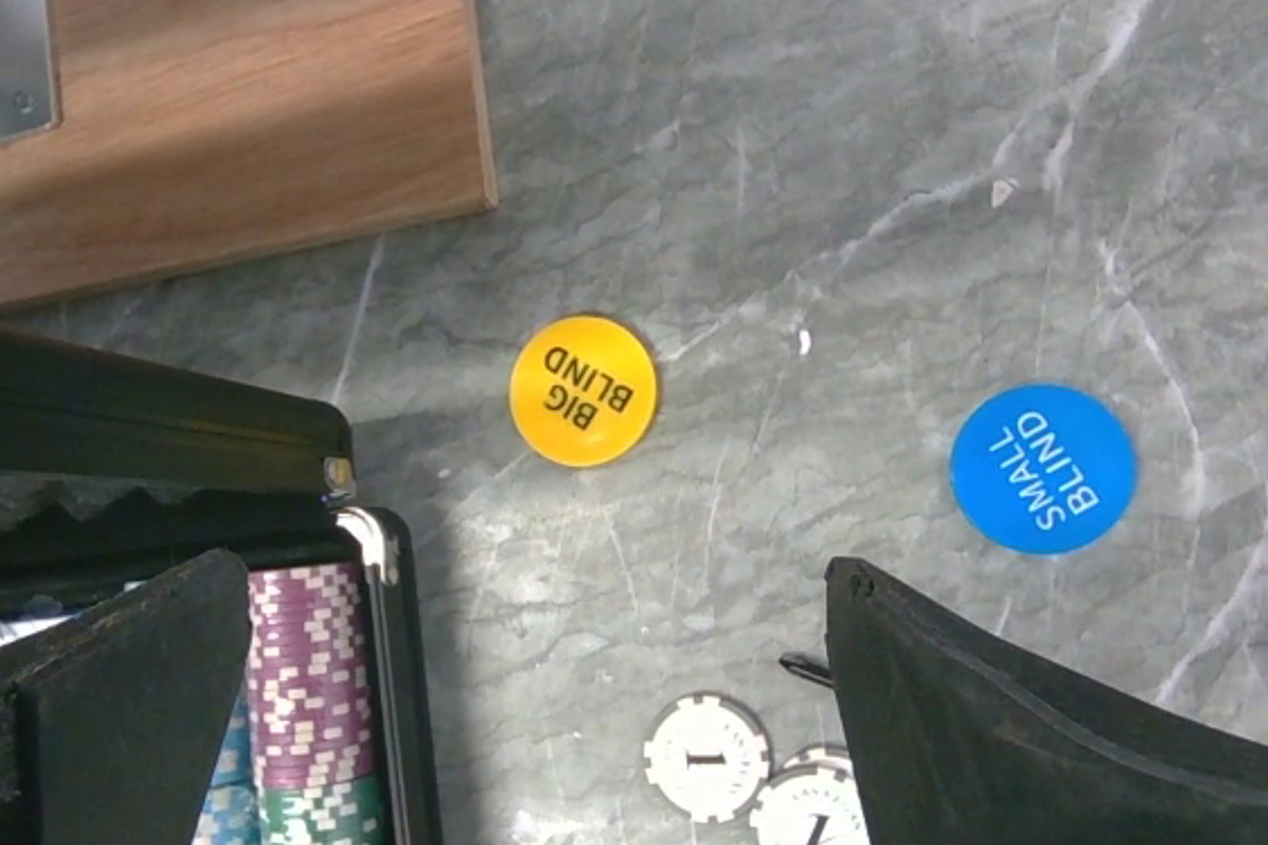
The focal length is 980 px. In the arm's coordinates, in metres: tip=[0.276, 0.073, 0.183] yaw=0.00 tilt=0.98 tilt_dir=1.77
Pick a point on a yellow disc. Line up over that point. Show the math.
Yellow disc: pixel (582, 375)
Spot straight below the gripper: (711, 550)
Error right in the picture ≈ -0.041 m
Error up in the picture ≈ 0.058 m
Picture right, in the arm's axes = (cos(yaw), sin(yaw)) = (cos(0.00), sin(0.00)) = (1.000, 0.000)
Picture up, in the arm's axes = (-sin(yaw), cos(yaw)) = (0.000, 1.000)
Move = error right * picture right + error up * picture up = -0.041 * (1.000, 0.000) + 0.058 * (0.000, 1.000) = (-0.041, 0.058) m
Target = tip + move = (0.276, 0.073) + (-0.041, 0.058) = (0.235, 0.131) m
Length of the move = sqrt((-0.041)^2 + 0.058^2) = 0.071 m
Lined up already (within 0.02 m)? 0.071 >= 0.02, so no
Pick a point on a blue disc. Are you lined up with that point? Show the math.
Blue disc: pixel (1046, 454)
Spot straight below the gripper: (711, 550)
Error right in the picture ≈ 0.100 m
Error up in the picture ≈ 0.029 m
Picture right, in the arm's axes = (cos(yaw), sin(yaw)) = (cos(0.00), sin(0.00)) = (1.000, 0.000)
Picture up, in the arm's axes = (-sin(yaw), cos(yaw)) = (0.000, 1.000)
Move = error right * picture right + error up * picture up = 0.100 * (1.000, 0.000) + 0.029 * (0.000, 1.000) = (0.100, 0.029) m
Target = tip + move = (0.276, 0.073) + (0.100, 0.029) = (0.376, 0.102) m
Length of the move = sqrt(0.100^2 + 0.029^2) = 0.104 m
Lined up (within 0.02 m)? 0.104 >= 0.02, so no
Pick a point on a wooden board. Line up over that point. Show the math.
Wooden board: pixel (269, 129)
Spot straight below the gripper: (711, 550)
Error right in the picture ≈ -0.156 m
Error up in the picture ≈ 0.151 m
Picture right, in the arm's axes = (cos(yaw), sin(yaw)) = (cos(0.00), sin(0.00)) = (1.000, 0.000)
Picture up, in the arm's axes = (-sin(yaw), cos(yaw)) = (0.000, 1.000)
Move = error right * picture right + error up * picture up = -0.156 * (1.000, 0.000) + 0.151 * (0.000, 1.000) = (-0.156, 0.151) m
Target = tip + move = (0.276, 0.073) + (-0.156, 0.151) = (0.120, 0.224) m
Length of the move = sqrt((-0.156)^2 + 0.151^2) = 0.217 m
Lined up already (within 0.02 m)? 0.217 >= 0.02, so no
